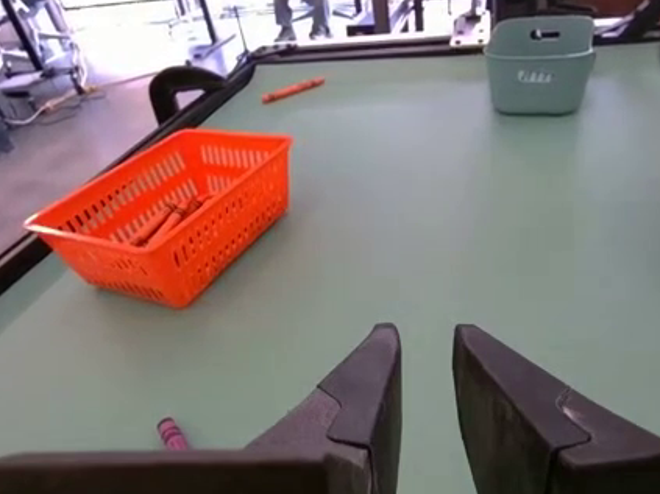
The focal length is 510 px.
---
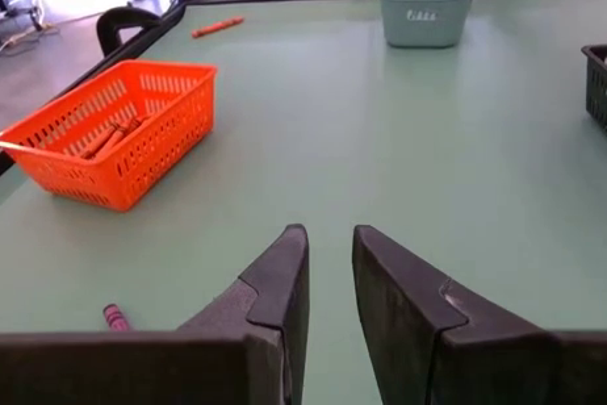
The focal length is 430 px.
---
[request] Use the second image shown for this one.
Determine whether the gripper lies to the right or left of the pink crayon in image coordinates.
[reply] right
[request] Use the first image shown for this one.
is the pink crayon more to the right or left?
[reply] left
